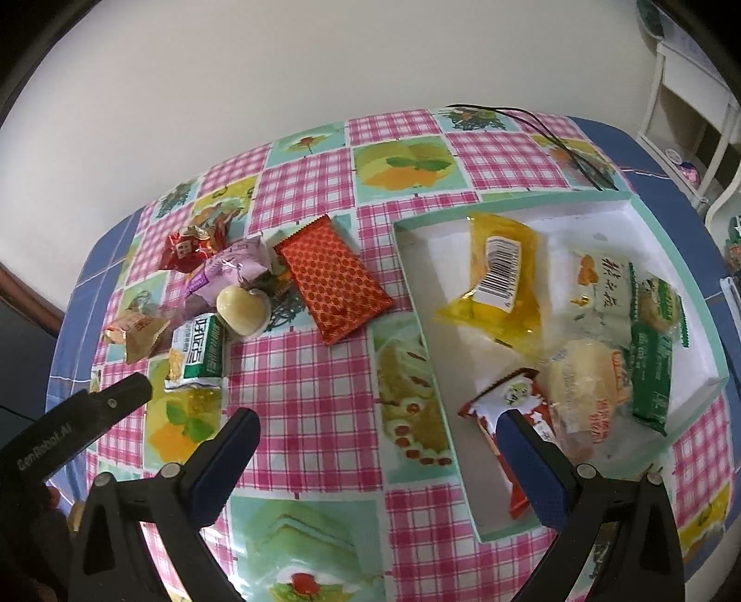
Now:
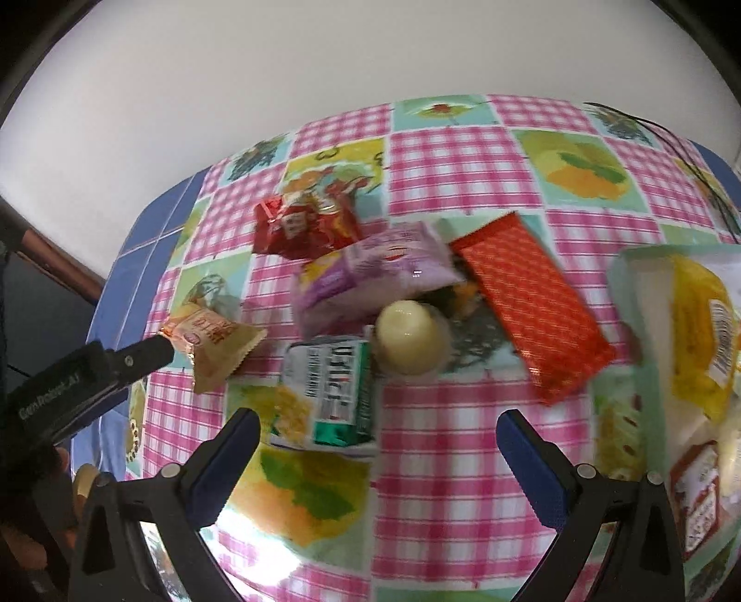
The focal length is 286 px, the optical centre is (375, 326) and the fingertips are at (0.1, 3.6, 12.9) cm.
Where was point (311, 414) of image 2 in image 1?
[183, 361]
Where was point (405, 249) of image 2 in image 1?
[235, 255]
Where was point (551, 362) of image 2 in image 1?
[331, 315]
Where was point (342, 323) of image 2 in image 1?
[207, 308]
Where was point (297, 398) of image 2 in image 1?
[178, 353]
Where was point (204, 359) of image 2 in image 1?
[133, 341]
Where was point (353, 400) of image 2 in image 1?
[203, 349]
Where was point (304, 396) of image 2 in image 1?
[181, 351]
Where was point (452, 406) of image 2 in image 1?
[269, 353]
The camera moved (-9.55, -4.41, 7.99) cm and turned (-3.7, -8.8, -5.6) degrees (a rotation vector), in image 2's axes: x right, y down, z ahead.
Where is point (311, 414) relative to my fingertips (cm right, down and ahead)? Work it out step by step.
In image 1: (183, 361)
Lens distortion: large, but it has little effect on this depth
Corrected for the turn = (183, 361) rotated by (3.7, 8.8, 5.6) degrees = (240, 325)
Disparity in y = 325 − 414 = -89 px
Pixels from centre = 325 − 326 = -1 px
Depth = (focal length × move down − pixels from centre × move ahead) ÷ disparity = (286 × (-4.41) − (-1) × 7.99) ÷ (-89) = (-1261.26 − (-7.99)) ÷ (-89) = -1253.27 ÷ (-89) = 14.1 cm
Right of the camera ≈ -3.3 cm
Down from the camera ≈ 4.6 cm
From the fingertips = (right, down, depth) − fingertips = (-3.3, 4.6, 14.1) − (0.1, 3.6, 12.9) = (-3.4, 1.0, 1.2) cm
If I closed now, would that point be between the fingertips? maybe
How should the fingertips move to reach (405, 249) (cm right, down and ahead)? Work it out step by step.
In image 1: (235, 255)
Lens distortion: too large to triangulate
Depth ≈ 15.3 cm
Right of the camera = (x − centre x) × depth ÷ focal length = (405 − 375) × 15.3 ÷ 286 = 1.6 cm
Down from the camera = (y − centre y) × depth ÷ focal length = (249 − 326) × 15.3 ÷ 286 = -4.1 cm
From the fingertips = (right, down, depth) − fingertips = (1.6, -4.1, 15.3) − (0.1, 3.6, 12.9) = (1.5, -7.7, 2.4) cm
If I closed now, would that point be between the fingertips? no
